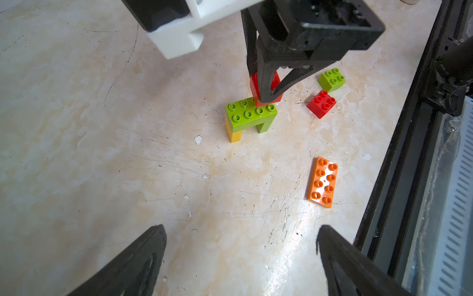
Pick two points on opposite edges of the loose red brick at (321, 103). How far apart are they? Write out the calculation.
Physical size ≈ 3.1 cm
Opposite edges: (314, 97), (329, 110)
Size in pixels = √((329 − 314)² + (110 − 97)²) = 20 px
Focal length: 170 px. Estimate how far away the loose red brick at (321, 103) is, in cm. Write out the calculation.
Depth = focal length × physical size ÷ size in pixels = 170 × 3.1 ÷ 20 = 26.4 cm
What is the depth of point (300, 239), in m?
0.222
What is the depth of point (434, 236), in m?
0.232
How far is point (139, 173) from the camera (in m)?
0.235
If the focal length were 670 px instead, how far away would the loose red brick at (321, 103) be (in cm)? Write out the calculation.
Depth = focal length × physical size ÷ size in pixels = 670 × 3.1 ÷ 20 = 103.8 cm
